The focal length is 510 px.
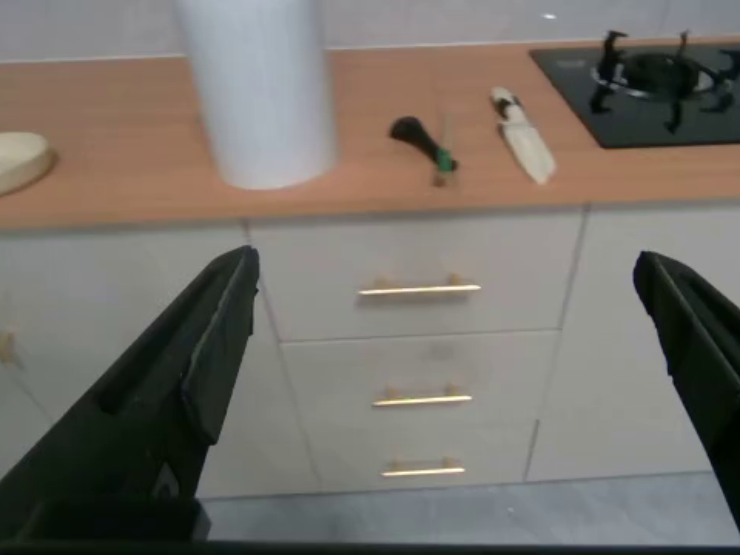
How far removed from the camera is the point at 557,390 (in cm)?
72.4

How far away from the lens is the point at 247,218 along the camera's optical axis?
21.04 inches

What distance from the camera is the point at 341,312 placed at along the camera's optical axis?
0.623 metres

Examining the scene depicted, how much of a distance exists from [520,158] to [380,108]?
224 millimetres

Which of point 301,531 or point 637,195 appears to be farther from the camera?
point 301,531

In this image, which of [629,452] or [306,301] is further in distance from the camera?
[629,452]

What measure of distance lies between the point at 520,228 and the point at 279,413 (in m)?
0.454

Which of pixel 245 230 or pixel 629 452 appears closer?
pixel 245 230

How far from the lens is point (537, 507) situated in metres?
0.924

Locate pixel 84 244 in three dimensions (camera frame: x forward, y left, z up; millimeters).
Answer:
(569, 305, 36)

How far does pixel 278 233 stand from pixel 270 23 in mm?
202

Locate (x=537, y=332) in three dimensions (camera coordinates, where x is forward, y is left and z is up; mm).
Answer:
(643, -221, -72)

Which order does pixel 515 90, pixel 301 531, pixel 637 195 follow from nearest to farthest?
pixel 637 195, pixel 515 90, pixel 301 531

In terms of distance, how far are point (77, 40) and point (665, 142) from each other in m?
0.998

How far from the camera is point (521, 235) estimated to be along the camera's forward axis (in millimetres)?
541

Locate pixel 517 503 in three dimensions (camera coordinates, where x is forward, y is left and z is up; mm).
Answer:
(935, -282, -431)

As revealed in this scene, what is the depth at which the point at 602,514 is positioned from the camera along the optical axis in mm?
899

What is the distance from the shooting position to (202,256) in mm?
575

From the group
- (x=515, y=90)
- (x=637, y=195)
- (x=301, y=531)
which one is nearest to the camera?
(x=637, y=195)

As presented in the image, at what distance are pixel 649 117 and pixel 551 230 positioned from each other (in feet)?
0.755

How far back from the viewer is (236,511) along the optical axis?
3.312 feet

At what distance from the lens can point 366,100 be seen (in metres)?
0.695

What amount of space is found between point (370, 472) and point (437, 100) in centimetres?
61.7
